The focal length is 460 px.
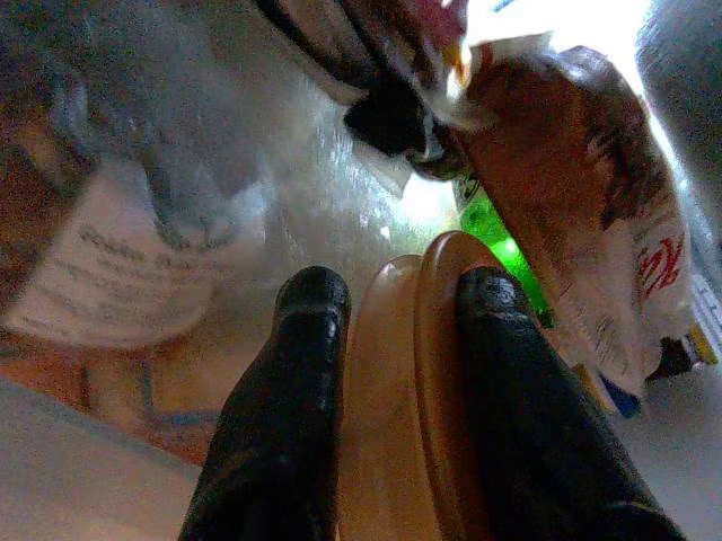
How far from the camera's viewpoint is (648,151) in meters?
0.206

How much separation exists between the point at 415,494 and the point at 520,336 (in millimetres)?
28

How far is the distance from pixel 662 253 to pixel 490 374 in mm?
233

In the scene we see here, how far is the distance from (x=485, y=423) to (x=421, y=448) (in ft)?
0.034

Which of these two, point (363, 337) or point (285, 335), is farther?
point (363, 337)

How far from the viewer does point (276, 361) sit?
6.6cm

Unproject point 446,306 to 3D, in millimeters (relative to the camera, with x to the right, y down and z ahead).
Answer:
(15, 7, 88)

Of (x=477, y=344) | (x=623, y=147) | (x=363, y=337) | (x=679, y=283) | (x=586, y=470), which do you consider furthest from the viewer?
(x=679, y=283)

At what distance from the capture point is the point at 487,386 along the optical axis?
66 mm

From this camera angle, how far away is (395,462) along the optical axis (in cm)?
7.2

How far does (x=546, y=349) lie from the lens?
69mm

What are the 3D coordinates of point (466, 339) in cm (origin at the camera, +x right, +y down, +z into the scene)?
(1.7, 1.3, 7.9)

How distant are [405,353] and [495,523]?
3.0cm

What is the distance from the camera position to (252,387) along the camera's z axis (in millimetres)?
64

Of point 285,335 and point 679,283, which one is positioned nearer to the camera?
point 285,335

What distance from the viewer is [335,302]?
0.082 meters

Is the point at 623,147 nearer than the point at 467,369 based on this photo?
No

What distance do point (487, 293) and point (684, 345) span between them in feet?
1.118

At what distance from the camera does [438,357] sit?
0.078 metres

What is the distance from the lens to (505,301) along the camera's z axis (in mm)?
80

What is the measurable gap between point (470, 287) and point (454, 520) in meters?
0.040

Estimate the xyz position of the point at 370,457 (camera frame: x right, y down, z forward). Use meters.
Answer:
(0.001, 0.032, 0.077)

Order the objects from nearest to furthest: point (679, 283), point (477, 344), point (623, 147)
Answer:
1. point (477, 344)
2. point (623, 147)
3. point (679, 283)
